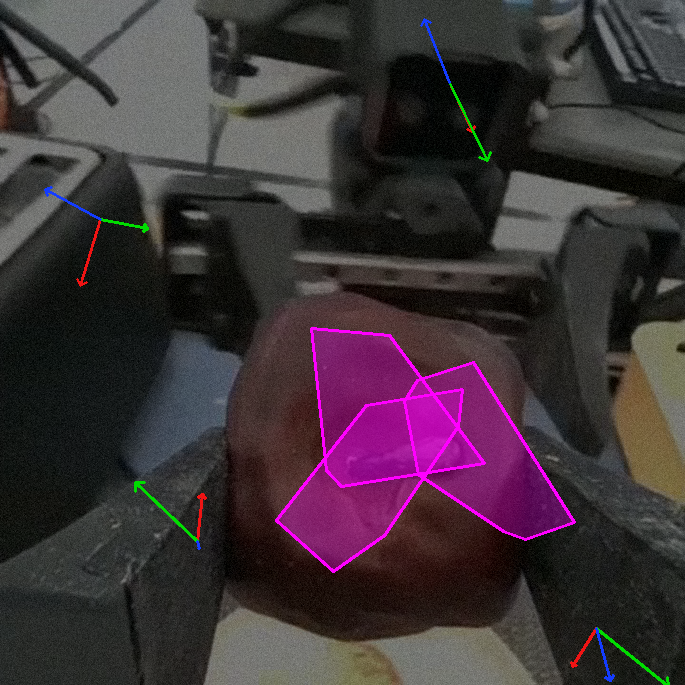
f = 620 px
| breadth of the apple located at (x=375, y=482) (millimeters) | 44 |
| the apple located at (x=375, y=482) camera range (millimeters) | 90 |
